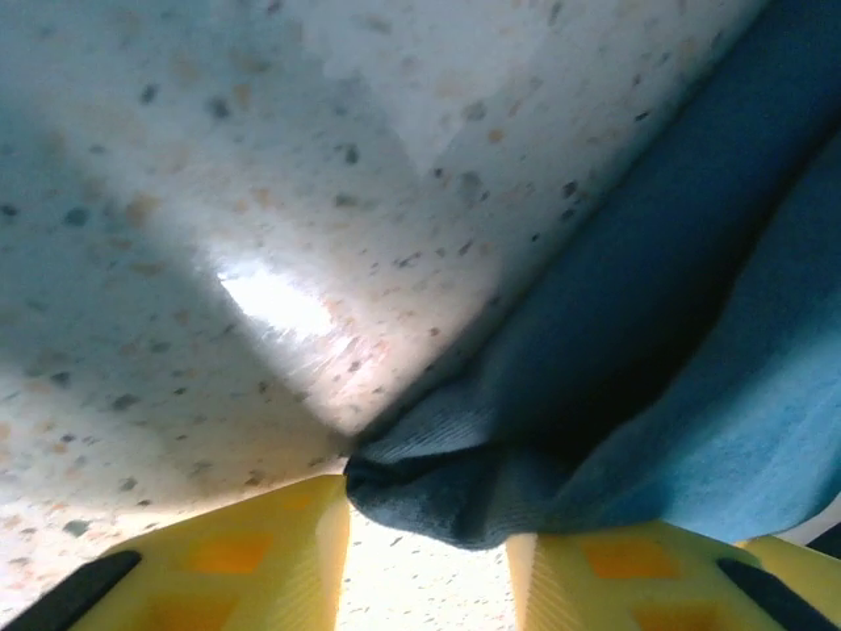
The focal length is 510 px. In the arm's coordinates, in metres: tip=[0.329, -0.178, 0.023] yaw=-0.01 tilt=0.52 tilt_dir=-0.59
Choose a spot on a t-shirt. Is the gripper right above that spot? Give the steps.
T-shirt: at (447, 493)
Where the gripper would land: (427, 502)
Error right in the image: about 0.004 m
Error up in the image: about 0.001 m
Image right, in the arm's axes = (cos(yaw), sin(yaw)) = (cos(-0.01), sin(-0.01)) = (1.000, -0.010)
Image up, in the arm's axes = (-sin(yaw), cos(yaw)) = (0.010, 1.000)
Move = error right * image right + error up * image up = 0.004 * (1.000, -0.010) + 0.001 * (0.010, 1.000) = (0.004, 0.001) m
Target = tip + move = (0.329, -0.178) + (0.004, 0.001) = (0.333, -0.177) m
Distance to move = sqrt(0.004^2 + 0.001^2) = 0.004 m
Lined up (within 0.02 m)? 0.004 < 0.02, so yes
